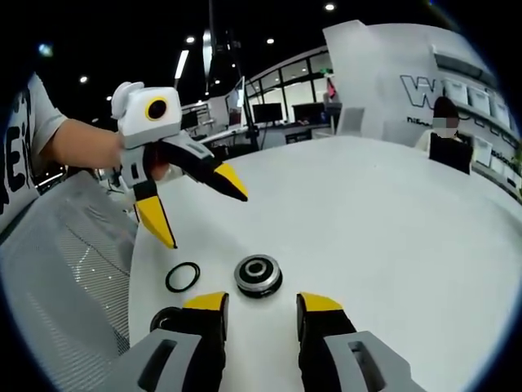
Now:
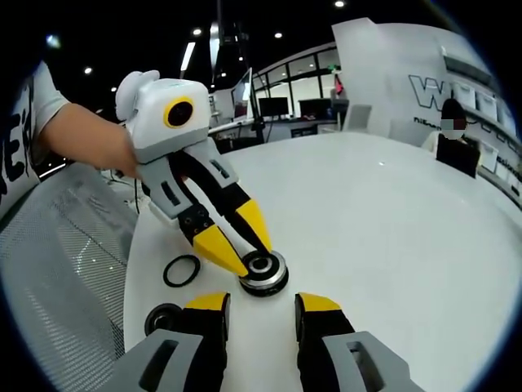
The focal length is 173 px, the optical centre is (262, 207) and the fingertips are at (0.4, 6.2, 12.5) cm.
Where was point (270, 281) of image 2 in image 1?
[265, 283]
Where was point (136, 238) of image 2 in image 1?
[137, 246]
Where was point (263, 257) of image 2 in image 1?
[257, 261]
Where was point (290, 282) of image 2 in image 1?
[284, 285]
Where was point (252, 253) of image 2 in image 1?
[248, 258]
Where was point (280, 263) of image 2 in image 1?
[274, 266]
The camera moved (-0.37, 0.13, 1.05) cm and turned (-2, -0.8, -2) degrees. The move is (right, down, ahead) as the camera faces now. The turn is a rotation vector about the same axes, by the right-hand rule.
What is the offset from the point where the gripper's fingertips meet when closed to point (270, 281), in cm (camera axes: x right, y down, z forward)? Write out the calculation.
Same point in image 1: (265, 283)
Lens distortion: small
Without the rotation = (265, 283) rotated by (2, 0.8, 2) degrees = (265, 276)
Parallax in x = 265 - 270 = -5 px, too small to triangulate
Estimated depth ≈ 12.4 cm
Right of the camera ≈ 0.6 cm
Down from the camera ≈ 5.6 cm
From the fingertips = (right, down, depth) - fingertips = (0.6, 5.6, 12.4) - (0.4, 6.2, 12.5) = (0.2, -0.6, -0.1) cm
Between the fingers? yes
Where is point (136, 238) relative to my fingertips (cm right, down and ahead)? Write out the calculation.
Same point in image 1: (137, 246)
Lens distortion: too large to triangulate
Estimated depth ≈ 22.4 cm
Right of the camera ≈ -20.6 cm
Down from the camera ≈ 4.9 cm
From the fingertips = (right, down, depth) - fingertips = (-20.6, 4.9, 22.4) - (0.4, 6.2, 12.5) = (-21.0, -1.3, 9.9) cm
Between the fingers? no
